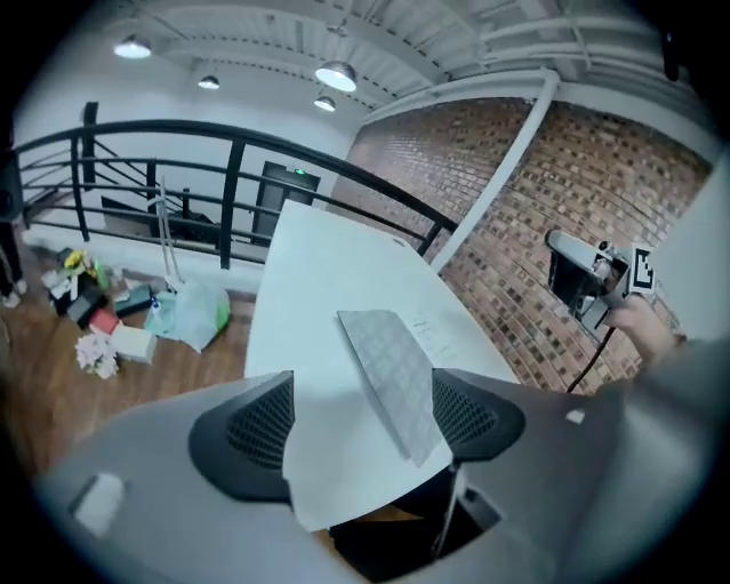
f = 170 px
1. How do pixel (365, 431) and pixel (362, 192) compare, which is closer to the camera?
pixel (365, 431)
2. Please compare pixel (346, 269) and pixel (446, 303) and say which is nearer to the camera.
pixel (346, 269)
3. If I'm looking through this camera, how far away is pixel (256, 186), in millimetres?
4299 mm
